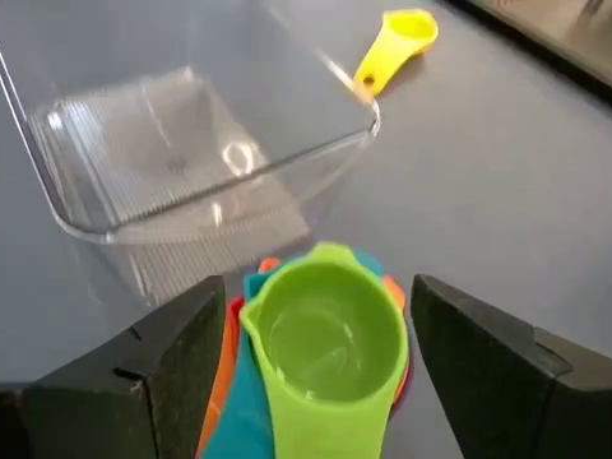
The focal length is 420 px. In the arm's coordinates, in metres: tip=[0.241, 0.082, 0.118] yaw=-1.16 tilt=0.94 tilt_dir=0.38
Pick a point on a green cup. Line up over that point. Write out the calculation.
Green cup: at (324, 338)
Going straight down, the gripper lands at: (305, 382)
Error right in the picture ≈ 0.009 m
Error up in the picture ≈ 0.020 m
Picture right, in the arm's axes = (cos(yaw), sin(yaw)) = (cos(-1.16), sin(-1.16)) = (0.399, -0.917)
Picture up, in the arm's axes = (-sin(yaw), cos(yaw)) = (0.917, 0.399)
Move = error right × picture right + error up × picture up = 0.009 × (0.399, -0.917) + 0.020 × (0.917, 0.399) = (0.022, 0.000) m
New position = tip + move = (0.241, 0.082) + (0.022, 0.000) = (0.263, 0.082) m
Length of the move = √(0.022² + 0.000²) = 0.022 m
Lined up to begin with (within 0.02 m)? 0.022 ≥ 0.02, so no
